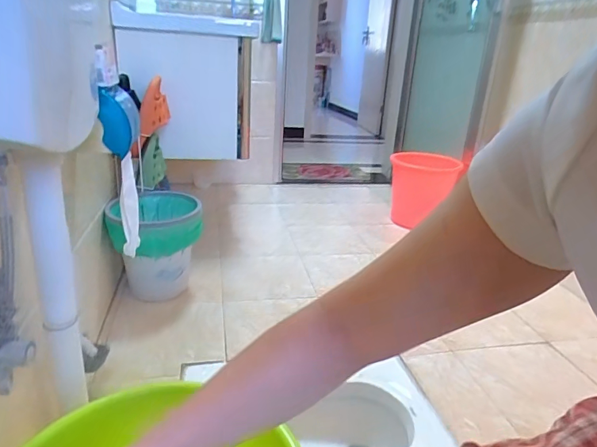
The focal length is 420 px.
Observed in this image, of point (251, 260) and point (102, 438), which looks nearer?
point (102, 438)

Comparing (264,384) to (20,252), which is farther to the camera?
(20,252)

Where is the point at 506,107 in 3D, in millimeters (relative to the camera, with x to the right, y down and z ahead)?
(901, -502, 1826)

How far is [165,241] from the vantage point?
1.13 m

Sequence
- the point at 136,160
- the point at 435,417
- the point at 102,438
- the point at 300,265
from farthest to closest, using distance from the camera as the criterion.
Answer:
the point at 300,265 > the point at 136,160 > the point at 435,417 > the point at 102,438

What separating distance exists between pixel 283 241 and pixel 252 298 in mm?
427

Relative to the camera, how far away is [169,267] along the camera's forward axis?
3.895 feet

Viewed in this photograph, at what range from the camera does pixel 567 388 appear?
1.01 meters

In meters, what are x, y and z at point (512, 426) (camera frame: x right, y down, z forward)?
(0.473, 0.450, 0.933)

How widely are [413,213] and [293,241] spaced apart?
594mm

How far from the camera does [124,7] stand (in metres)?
1.32

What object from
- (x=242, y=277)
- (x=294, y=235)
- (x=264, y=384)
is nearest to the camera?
(x=264, y=384)

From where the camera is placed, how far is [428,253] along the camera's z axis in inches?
12.20

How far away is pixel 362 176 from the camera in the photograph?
8.484 ft

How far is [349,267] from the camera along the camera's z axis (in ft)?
5.08

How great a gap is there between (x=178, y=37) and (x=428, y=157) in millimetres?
1161

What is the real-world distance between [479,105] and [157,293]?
1509 millimetres

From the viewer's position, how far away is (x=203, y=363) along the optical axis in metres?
1.02

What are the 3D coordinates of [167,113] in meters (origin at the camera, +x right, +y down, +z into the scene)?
(-0.394, -0.330, 1.263)

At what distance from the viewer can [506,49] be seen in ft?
5.72

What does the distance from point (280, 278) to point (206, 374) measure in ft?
1.54

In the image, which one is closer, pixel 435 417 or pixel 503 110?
pixel 435 417

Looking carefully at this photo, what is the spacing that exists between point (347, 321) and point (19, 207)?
502mm
